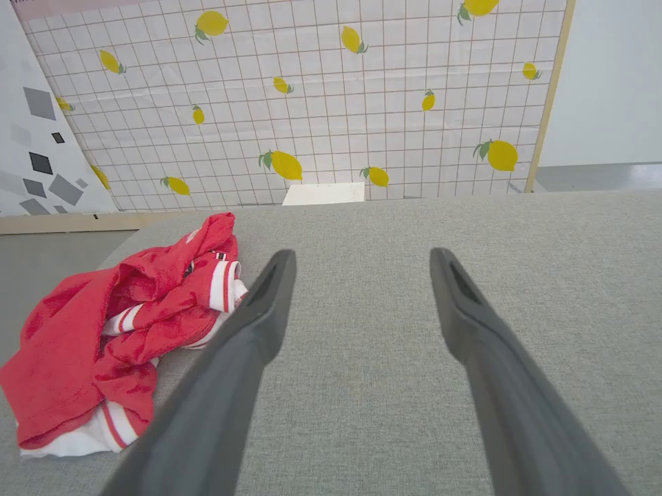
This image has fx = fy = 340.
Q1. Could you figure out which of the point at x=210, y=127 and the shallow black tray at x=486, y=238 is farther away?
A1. can't see any shallow black tray

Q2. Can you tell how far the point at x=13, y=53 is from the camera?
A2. approximately 828mm

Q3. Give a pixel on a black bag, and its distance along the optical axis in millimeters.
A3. not in frame

